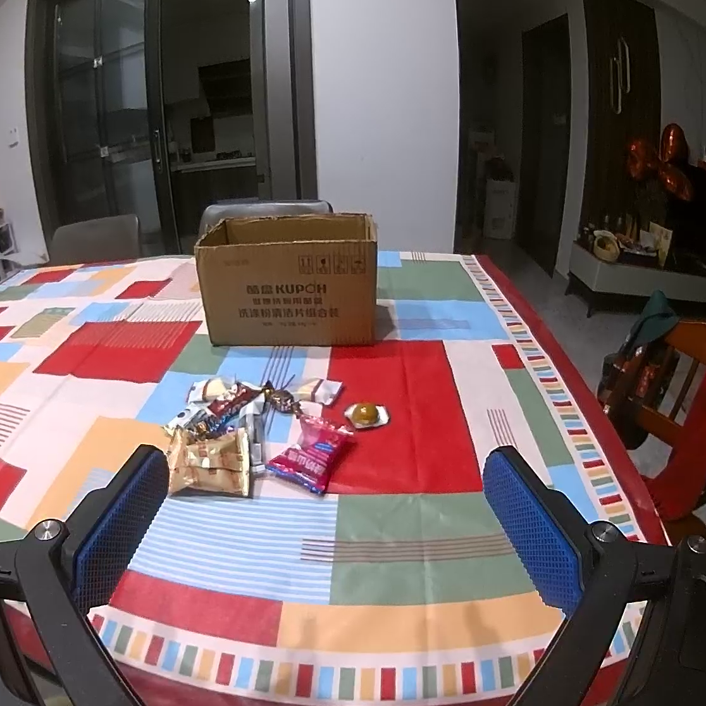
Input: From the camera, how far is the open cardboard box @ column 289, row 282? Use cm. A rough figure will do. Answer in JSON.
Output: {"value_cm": 48}
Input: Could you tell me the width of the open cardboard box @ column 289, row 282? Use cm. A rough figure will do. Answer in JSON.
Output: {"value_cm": 23}
